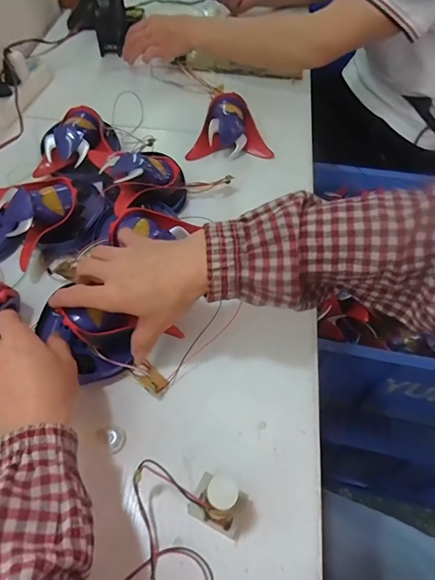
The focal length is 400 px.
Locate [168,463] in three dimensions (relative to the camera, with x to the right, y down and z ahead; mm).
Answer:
(-45, 159, 369)

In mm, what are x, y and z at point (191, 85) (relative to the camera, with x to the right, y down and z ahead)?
(-46, -363, 702)

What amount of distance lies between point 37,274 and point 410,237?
40.1cm

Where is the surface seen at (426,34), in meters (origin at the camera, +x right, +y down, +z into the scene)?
(0.337, -0.415, 0.655)

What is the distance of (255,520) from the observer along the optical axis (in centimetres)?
34.3

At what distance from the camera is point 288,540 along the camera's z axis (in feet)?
1.099

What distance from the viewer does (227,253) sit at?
30.5cm

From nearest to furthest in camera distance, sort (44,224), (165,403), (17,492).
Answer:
(17,492)
(165,403)
(44,224)

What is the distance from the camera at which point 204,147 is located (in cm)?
58.1

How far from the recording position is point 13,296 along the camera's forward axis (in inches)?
16.26

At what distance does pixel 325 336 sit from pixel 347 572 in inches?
11.82

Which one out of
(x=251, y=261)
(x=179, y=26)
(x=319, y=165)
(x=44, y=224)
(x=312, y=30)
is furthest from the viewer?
(x=319, y=165)

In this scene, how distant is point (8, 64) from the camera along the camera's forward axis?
0.621 metres

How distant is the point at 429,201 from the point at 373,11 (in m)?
0.445

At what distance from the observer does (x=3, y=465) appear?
0.248 metres

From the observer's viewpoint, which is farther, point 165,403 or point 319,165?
point 319,165

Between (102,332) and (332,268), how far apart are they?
0.212 metres

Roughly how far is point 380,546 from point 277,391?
0.275m

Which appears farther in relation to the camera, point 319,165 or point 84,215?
point 319,165

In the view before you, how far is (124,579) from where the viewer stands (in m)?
0.314

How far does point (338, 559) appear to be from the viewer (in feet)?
1.751

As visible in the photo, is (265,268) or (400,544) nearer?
(265,268)

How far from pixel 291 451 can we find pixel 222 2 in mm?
890
